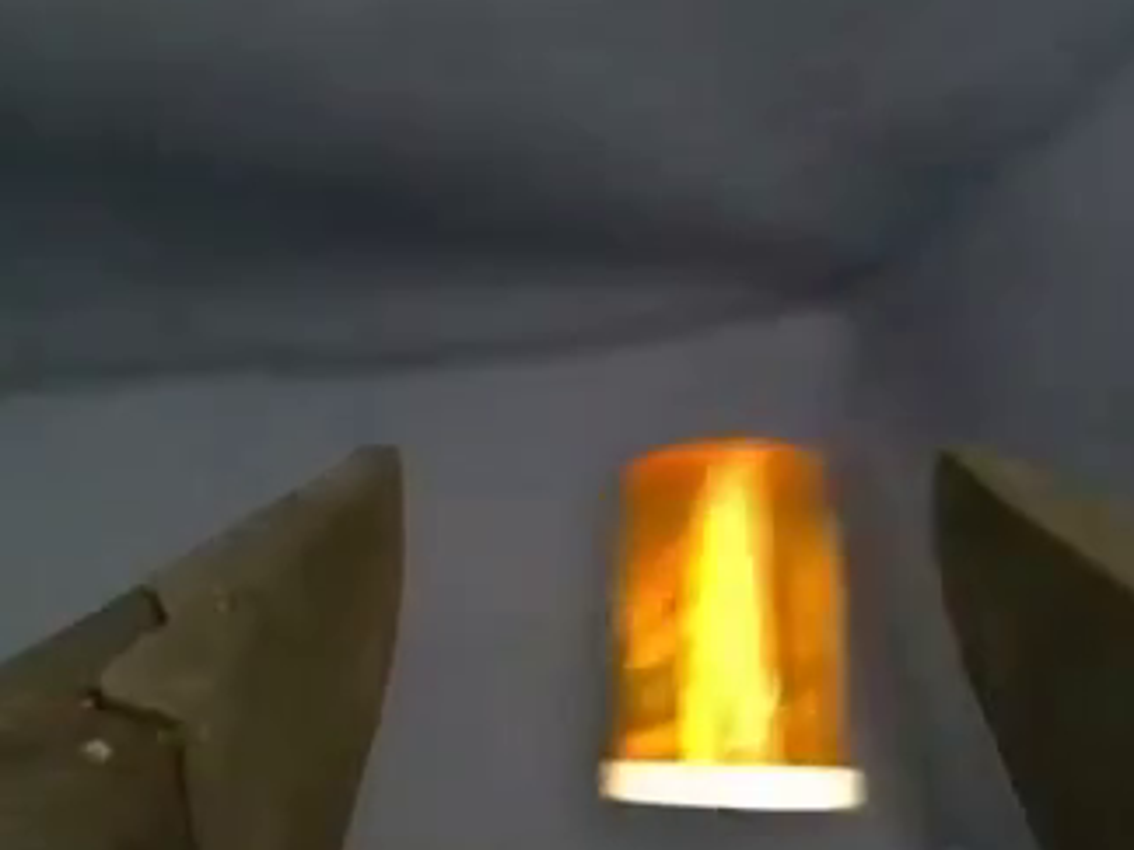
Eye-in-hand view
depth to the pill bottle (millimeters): 227
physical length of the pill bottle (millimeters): 73
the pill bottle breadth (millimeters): 49
